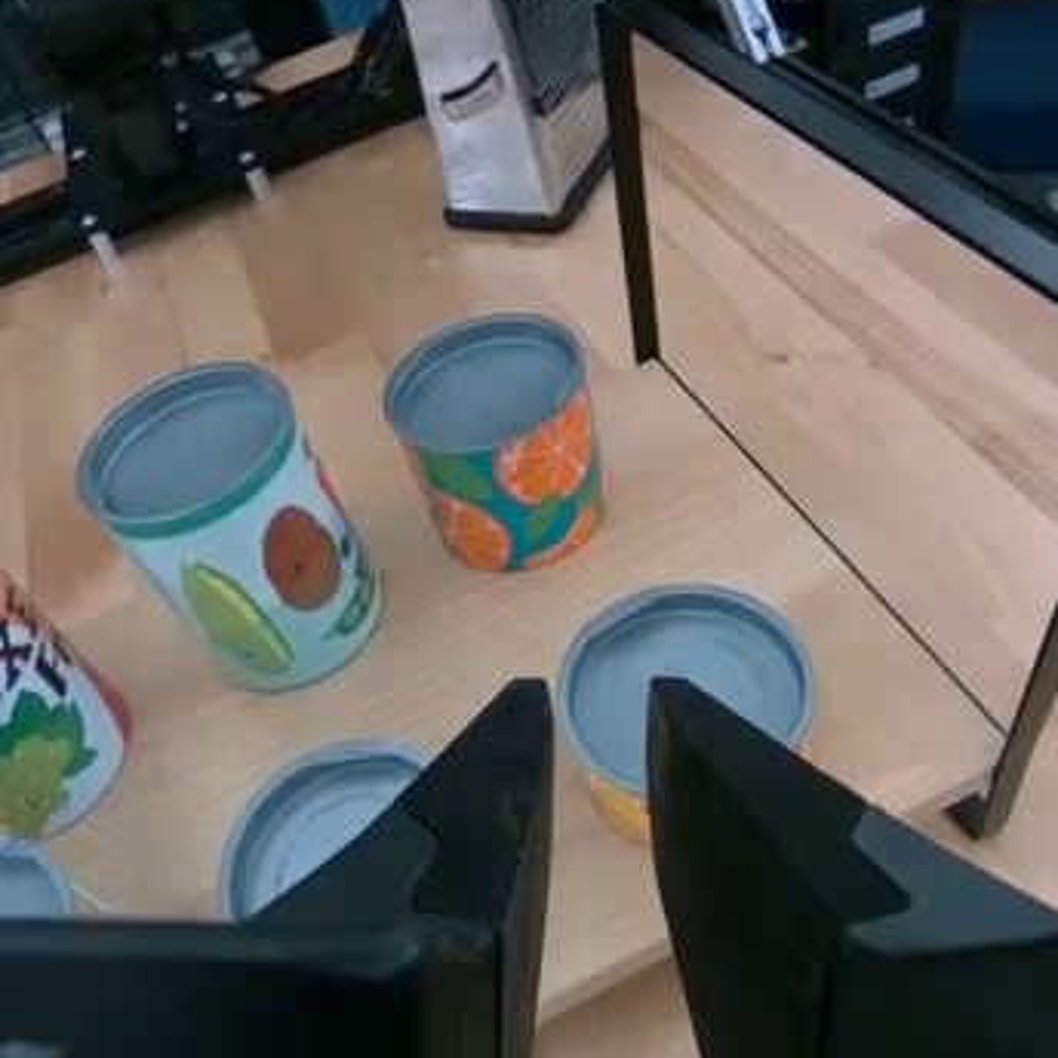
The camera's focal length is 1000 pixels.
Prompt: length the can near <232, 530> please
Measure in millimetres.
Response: around 103 millimetres

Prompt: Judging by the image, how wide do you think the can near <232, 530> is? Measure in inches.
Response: around 2.3 inches

